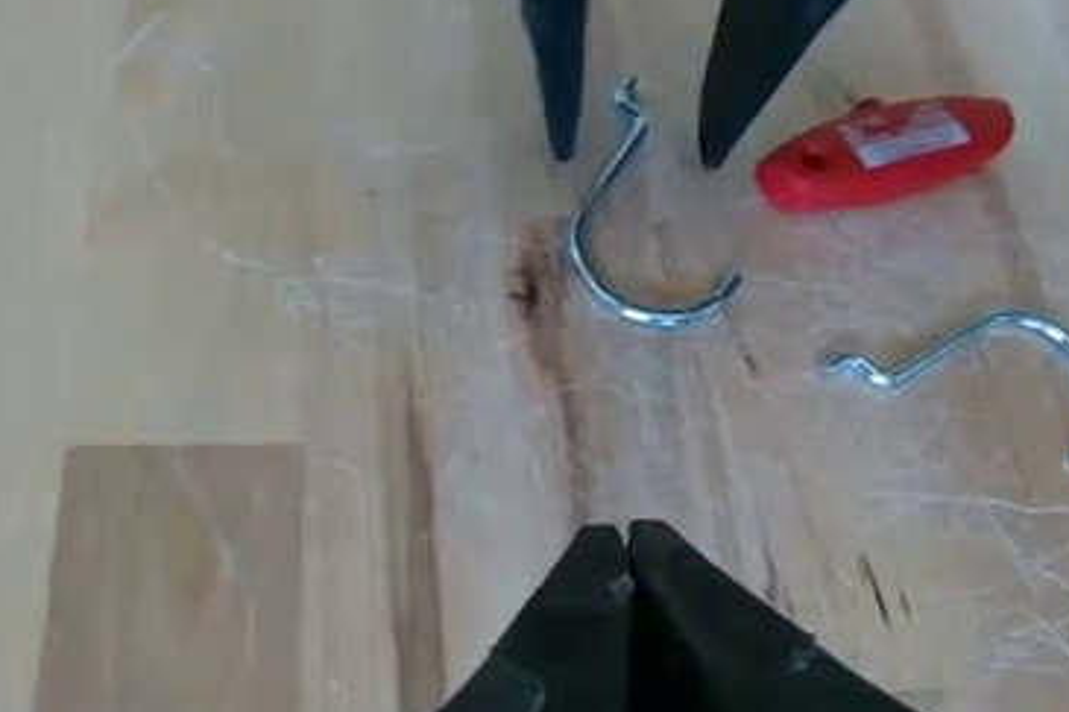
Sweeping upward from the bottom border of the picture, would the metal hook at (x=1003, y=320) be reached after the small red-handled metal key at (x=900, y=147)? Answer: no
Suppose the wrist-camera picture is spun 180 degrees. Of the small red-handled metal key at (x=900, y=147) or the metal hook, which ends up closer to the image's bottom? Answer: the small red-handled metal key
Sorting detections by x descending, would the metal hook come after or before an object sitting exactly at the image centre? Answer: before
Compared with the left side of the image, does the right side show less or more of the small red-handled metal key at (x=900, y=147)? Answer: more
